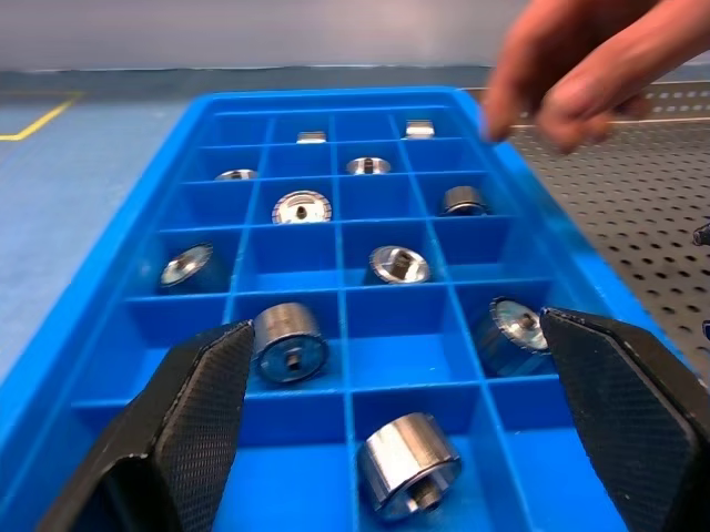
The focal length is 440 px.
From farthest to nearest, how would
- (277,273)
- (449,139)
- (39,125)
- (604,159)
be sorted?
(39,125) > (604,159) > (449,139) > (277,273)

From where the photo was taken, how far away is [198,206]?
1.019 feet

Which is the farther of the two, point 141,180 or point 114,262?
point 141,180

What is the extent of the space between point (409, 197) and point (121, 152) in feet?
1.16

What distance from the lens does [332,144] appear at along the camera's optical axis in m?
0.34

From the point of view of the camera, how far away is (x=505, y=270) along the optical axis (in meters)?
0.27

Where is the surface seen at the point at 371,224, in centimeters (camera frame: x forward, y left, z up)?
(25.9, -0.8, 2.6)

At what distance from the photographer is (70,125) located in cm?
53.7

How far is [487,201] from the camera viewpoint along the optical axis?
297mm

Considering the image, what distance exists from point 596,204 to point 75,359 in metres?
0.37

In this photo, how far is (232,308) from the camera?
211 mm

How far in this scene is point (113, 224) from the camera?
0.746 feet

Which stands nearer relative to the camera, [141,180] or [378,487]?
[378,487]

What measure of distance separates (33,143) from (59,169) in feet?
0.29

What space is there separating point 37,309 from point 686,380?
0.34 m

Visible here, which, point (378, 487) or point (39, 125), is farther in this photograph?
point (39, 125)

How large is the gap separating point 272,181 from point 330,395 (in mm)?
177

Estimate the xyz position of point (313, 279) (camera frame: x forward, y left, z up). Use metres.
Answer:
(0.272, 0.027, -0.007)

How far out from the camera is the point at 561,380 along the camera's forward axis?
9.6 centimetres

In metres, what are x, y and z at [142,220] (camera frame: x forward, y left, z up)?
(0.240, 0.118, 0.026)

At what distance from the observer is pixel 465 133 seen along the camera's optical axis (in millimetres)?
347

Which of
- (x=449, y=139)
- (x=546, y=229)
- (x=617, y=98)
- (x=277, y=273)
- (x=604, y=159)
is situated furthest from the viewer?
(x=604, y=159)

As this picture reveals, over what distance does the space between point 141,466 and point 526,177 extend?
25.4 centimetres
